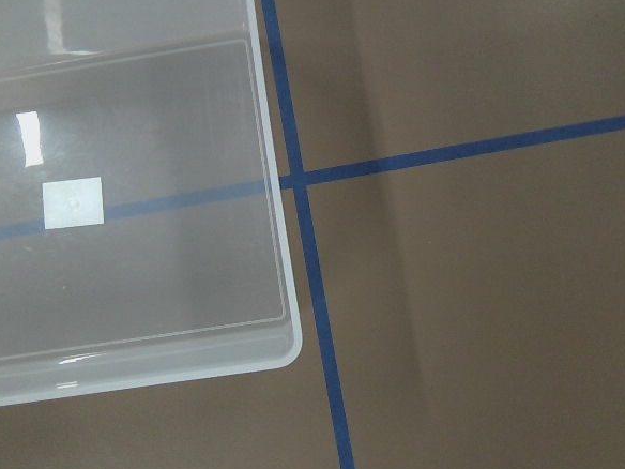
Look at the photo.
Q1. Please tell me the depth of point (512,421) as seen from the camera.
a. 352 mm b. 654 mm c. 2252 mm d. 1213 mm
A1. a

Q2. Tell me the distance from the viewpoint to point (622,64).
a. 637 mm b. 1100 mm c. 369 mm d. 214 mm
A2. c

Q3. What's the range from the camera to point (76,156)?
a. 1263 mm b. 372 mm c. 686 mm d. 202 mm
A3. b

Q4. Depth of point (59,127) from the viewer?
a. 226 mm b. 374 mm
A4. b

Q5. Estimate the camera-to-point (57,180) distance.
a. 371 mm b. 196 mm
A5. a

